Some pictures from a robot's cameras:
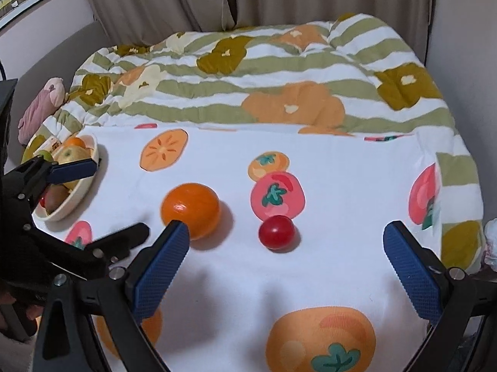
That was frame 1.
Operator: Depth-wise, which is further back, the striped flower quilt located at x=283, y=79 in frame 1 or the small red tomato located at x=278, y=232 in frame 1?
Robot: The striped flower quilt
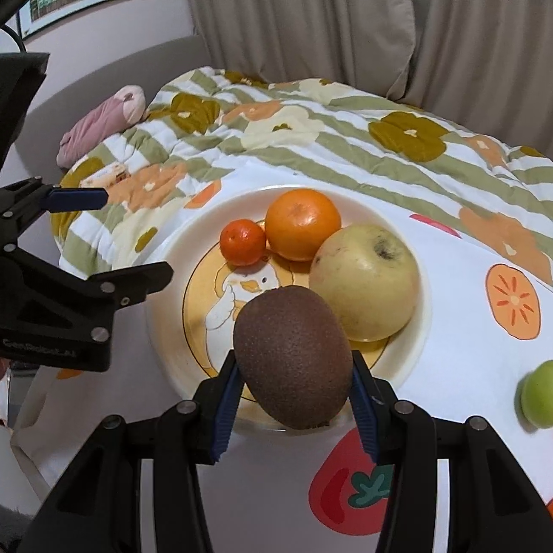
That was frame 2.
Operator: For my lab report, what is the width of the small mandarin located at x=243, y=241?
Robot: About 1.4 in
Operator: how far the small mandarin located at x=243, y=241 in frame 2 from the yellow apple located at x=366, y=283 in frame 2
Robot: About 3.8 in
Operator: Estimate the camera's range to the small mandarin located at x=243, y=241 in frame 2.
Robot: About 7.3 in
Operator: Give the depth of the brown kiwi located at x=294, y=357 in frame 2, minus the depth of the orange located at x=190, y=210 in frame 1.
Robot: -4.0 in
